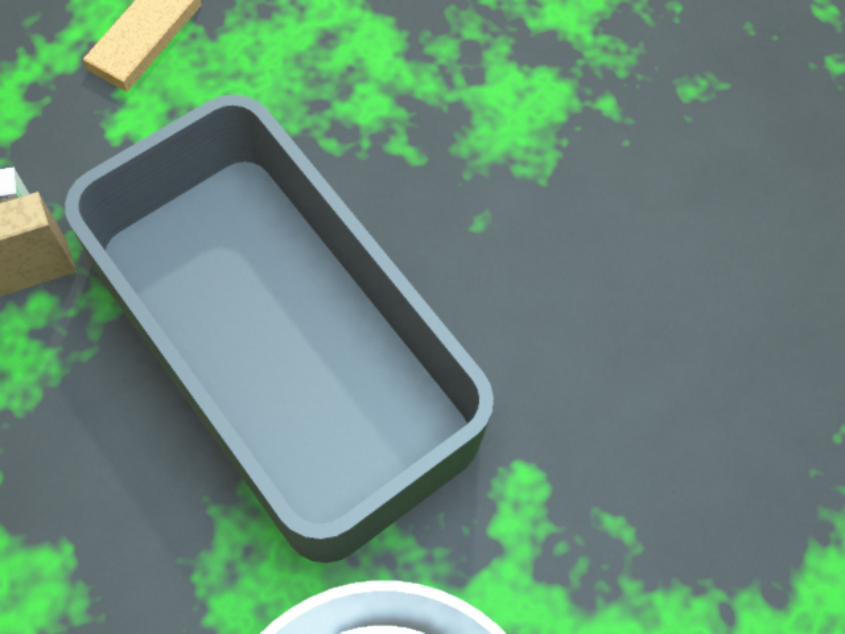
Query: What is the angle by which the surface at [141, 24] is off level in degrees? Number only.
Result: 0
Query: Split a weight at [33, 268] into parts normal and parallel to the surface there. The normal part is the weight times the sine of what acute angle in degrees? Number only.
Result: 0
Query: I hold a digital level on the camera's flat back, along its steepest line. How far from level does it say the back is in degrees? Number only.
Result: 23
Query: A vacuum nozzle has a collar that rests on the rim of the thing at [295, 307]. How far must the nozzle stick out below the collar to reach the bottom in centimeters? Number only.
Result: 4.6
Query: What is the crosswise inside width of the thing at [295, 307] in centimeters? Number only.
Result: 8.4
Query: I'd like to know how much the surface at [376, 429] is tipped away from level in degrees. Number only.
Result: 0
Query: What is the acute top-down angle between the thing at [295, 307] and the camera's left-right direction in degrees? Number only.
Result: 53
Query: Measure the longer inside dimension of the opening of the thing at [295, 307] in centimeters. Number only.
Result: 17.2
